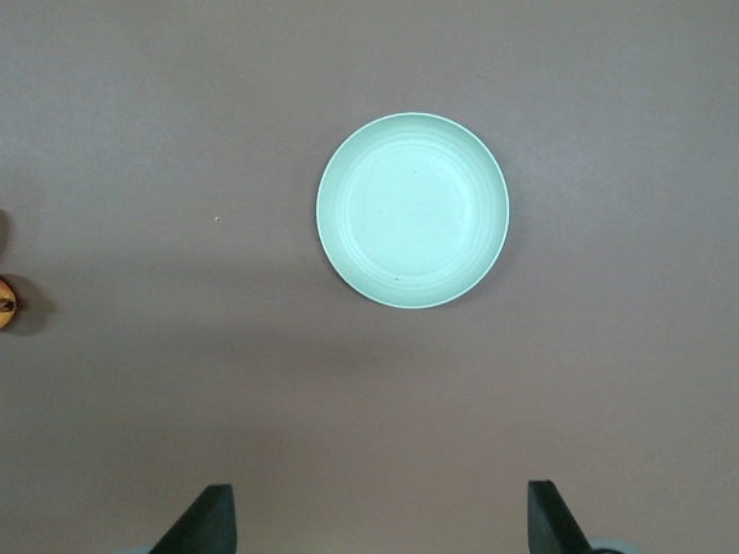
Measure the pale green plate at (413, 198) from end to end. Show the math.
True size: about 22.6 cm
Edges: (412, 113), (412, 307)
Size in pixels = 307 - 113 = 194 px
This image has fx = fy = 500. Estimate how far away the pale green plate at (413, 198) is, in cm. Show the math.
Distance from the camera = focal length * true size / size in pixels = 500 * 22.6 / 194 = 58.2 cm
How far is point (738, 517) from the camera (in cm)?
66.6
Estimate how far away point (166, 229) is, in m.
0.610
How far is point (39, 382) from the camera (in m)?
0.652
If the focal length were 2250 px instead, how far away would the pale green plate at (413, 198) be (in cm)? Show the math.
Distance from the camera = focal length * true size / size in pixels = 2250 * 22.6 / 194 = 262.1 cm
